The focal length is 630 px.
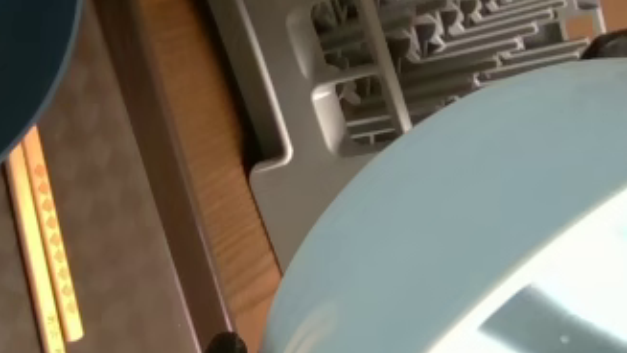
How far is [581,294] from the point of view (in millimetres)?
118

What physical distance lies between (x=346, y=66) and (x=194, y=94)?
8.2 cm

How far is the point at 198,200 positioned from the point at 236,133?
2.35 inches

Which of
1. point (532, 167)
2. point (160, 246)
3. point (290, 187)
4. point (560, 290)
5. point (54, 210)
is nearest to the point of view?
point (532, 167)

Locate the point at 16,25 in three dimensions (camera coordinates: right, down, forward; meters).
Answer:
(-0.105, -0.053, 0.209)

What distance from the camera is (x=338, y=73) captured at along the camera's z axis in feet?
0.991

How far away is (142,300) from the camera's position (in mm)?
286

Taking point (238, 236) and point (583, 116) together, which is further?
point (238, 236)

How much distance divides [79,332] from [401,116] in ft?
0.557

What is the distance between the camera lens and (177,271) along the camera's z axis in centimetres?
30.4

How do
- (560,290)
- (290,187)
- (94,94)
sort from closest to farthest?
(560,290)
(94,94)
(290,187)

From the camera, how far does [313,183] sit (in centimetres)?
32.7

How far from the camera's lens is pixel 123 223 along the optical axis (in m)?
0.280

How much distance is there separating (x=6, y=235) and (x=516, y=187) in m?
0.218

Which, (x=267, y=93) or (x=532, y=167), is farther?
(x=267, y=93)

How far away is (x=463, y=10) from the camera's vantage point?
59.9 cm

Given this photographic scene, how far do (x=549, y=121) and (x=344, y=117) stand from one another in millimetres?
241

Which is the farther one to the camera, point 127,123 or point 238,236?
point 238,236

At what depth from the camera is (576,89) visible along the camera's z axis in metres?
0.080

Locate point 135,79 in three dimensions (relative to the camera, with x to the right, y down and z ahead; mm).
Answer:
(-84, -45, 284)

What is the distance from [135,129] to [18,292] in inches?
3.58

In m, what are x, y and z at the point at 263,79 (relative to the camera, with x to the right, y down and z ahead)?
(-0.026, -0.050, 0.318)

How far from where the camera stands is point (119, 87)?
0.932ft
